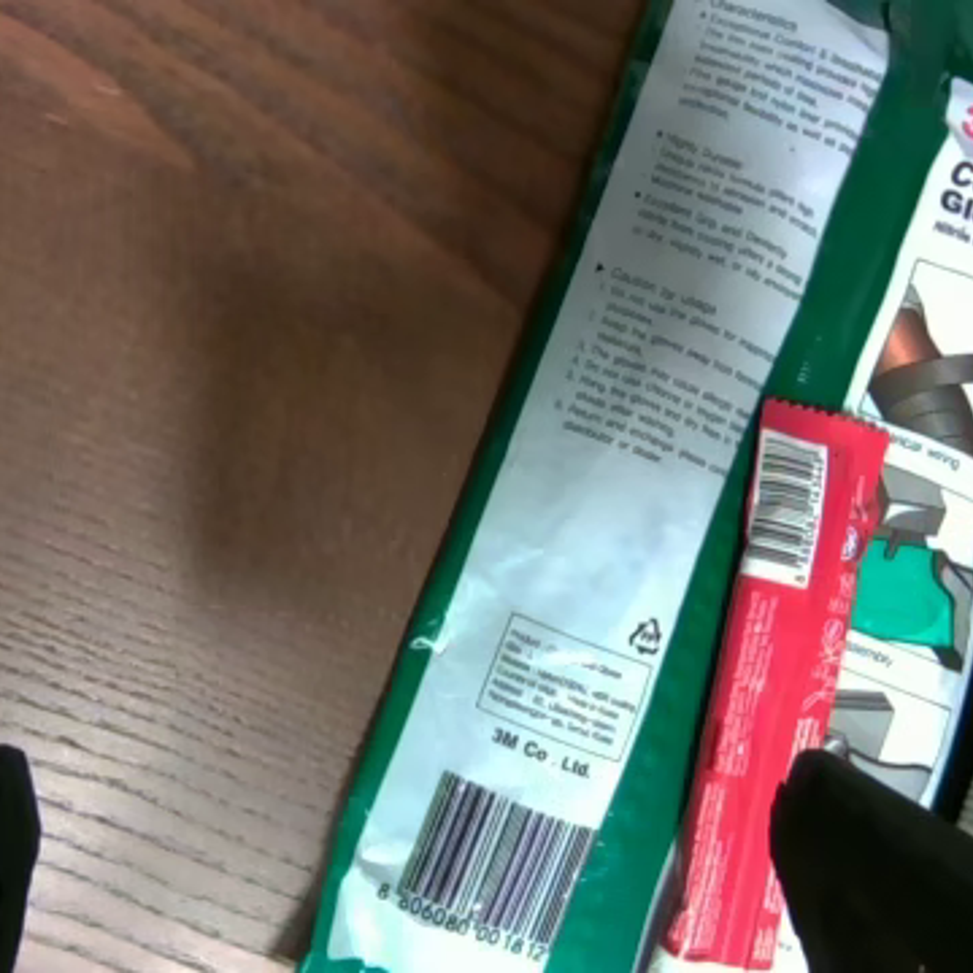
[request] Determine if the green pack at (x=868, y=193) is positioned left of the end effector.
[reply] No
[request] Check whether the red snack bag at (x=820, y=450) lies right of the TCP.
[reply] Yes
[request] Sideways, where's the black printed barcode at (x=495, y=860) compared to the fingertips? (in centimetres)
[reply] 2.2 to the right
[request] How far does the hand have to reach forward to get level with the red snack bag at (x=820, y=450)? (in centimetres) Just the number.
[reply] 10.9
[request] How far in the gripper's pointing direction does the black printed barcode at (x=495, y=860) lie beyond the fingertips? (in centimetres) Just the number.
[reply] 6.5
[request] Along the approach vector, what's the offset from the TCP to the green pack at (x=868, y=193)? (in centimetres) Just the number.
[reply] 13.9
